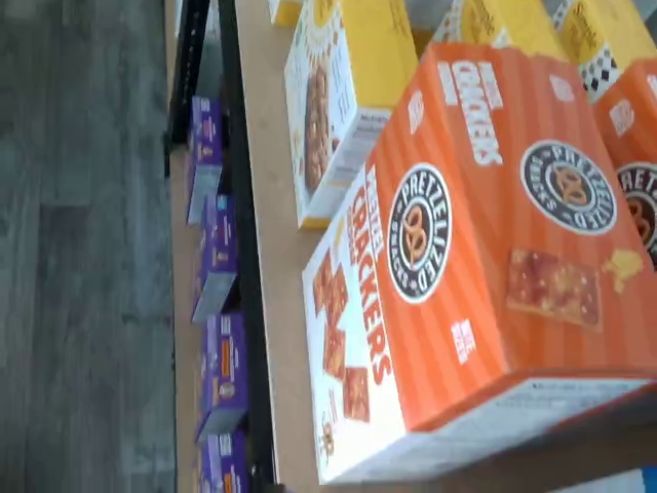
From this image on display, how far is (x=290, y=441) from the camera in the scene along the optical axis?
0.368m

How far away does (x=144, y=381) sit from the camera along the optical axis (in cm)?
107.1

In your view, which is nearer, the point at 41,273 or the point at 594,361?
the point at 594,361

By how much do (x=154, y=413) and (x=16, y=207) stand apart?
18.38 inches

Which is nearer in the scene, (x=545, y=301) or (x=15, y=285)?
(x=545, y=301)

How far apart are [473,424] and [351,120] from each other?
0.177 metres

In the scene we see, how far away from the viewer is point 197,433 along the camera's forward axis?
0.937m

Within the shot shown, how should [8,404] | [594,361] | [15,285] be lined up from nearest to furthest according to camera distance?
[594,361], [8,404], [15,285]

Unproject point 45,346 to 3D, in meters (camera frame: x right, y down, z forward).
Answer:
(-0.491, 0.150, 1.050)

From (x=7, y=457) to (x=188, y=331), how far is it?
0.327 meters

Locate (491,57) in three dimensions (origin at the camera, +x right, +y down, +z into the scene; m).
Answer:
(0.063, -0.081, 0.253)

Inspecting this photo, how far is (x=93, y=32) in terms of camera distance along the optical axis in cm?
141.8

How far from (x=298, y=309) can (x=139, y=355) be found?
0.762 m

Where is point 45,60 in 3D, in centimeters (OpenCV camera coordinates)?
(-62.7, -42.4, 134.0)

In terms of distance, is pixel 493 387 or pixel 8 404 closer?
pixel 493 387

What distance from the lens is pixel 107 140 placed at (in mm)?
1286

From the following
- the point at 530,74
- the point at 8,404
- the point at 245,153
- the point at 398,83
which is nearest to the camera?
the point at 530,74

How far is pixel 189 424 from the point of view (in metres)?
0.989

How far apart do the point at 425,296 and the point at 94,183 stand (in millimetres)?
1127

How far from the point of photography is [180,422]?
989 mm

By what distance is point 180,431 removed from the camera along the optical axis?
98.3cm

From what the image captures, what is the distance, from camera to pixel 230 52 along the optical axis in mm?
553

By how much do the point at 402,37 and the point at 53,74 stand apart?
3.888 feet
